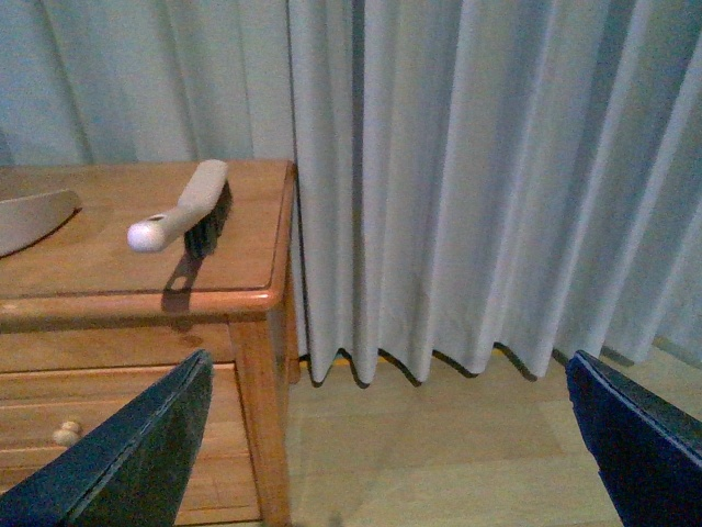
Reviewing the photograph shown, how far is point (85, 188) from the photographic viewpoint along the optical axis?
631mm

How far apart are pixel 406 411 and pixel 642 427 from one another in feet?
3.04

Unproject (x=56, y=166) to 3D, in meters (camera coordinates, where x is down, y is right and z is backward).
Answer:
(-0.168, -0.484, -0.709)

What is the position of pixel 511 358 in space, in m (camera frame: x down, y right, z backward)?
(0.224, 0.400, -1.089)

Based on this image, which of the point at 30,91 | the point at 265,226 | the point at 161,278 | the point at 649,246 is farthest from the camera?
the point at 649,246

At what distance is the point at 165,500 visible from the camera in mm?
82

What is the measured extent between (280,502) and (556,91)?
75.5 centimetres

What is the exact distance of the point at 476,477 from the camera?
32.42 inches

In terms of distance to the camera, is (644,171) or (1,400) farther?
(644,171)

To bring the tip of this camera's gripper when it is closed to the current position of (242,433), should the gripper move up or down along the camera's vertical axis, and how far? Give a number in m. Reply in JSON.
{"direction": "down", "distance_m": 0.175}

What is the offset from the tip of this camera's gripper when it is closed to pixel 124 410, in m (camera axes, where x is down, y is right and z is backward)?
(0.003, -0.049, 0.021)

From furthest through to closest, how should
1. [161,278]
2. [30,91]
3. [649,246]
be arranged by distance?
[649,246] → [30,91] → [161,278]

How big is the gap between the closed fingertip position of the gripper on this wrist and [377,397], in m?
0.93

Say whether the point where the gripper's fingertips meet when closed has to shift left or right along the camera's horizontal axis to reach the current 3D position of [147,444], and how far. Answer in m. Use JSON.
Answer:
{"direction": "left", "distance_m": 0.043}

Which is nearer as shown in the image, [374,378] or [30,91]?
[30,91]

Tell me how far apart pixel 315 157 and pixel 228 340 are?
1.258 ft

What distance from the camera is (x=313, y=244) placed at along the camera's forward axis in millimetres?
798

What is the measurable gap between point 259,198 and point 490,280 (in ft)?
1.64

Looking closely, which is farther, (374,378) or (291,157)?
(374,378)

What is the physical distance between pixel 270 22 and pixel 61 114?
36.5cm

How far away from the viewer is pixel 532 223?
849 mm

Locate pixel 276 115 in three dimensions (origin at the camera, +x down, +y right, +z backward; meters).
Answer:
(-0.247, -0.120, -0.705)

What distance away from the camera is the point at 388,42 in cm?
62.6

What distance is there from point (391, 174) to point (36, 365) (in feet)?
1.88

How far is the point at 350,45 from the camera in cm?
66.3

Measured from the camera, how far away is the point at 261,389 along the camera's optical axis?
1.587ft

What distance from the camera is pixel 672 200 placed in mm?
825
